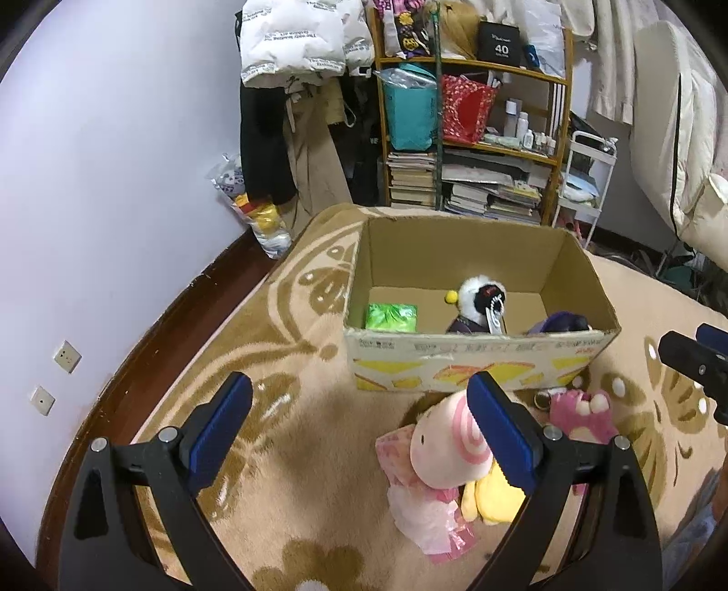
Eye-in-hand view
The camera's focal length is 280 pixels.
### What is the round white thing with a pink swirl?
A plush toy

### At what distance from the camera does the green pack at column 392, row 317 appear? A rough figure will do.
~0.29 metres

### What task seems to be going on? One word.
Tidying

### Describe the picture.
Black and blue grippers reach over a beige patterned rug where soft toys lie in and in front of an open cardboard box, with a cluttered shelf and hanging clothes behind.

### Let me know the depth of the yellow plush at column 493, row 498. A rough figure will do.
~0.16 metres

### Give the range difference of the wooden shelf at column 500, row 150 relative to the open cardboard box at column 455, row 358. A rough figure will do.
~0.62 metres

